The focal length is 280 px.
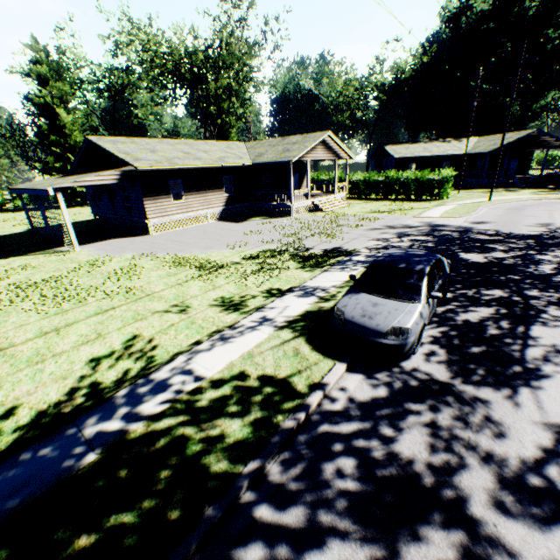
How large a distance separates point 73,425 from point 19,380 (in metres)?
2.56

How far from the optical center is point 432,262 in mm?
7195

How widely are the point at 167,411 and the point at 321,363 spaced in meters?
3.11

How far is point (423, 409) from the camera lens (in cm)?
489

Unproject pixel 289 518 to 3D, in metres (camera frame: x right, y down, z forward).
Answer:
(0.11, 2.96, 3.48)

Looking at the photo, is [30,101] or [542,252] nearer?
[542,252]

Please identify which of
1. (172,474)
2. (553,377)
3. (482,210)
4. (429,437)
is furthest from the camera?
(482,210)

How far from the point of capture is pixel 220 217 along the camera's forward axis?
24.3 metres

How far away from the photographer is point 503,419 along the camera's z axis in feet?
15.1

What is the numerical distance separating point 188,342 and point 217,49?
2071 inches

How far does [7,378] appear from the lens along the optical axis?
20.4 feet

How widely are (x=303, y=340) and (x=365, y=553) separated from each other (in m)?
4.01

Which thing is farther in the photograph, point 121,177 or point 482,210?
point 482,210

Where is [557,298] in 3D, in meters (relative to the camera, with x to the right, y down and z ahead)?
(8.20, 0.56, 8.27)

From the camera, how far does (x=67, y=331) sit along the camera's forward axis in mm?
8008

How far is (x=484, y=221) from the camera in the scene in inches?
722

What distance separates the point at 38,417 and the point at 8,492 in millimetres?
1523

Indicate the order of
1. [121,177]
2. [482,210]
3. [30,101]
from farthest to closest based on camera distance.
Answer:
[30,101], [482,210], [121,177]

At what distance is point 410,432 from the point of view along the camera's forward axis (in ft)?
14.7

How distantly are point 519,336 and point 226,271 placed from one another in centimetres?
977

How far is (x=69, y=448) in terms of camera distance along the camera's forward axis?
4414 millimetres

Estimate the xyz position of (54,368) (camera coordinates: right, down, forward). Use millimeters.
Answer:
(-5190, 2046, 6449)

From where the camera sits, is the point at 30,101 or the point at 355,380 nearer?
the point at 355,380
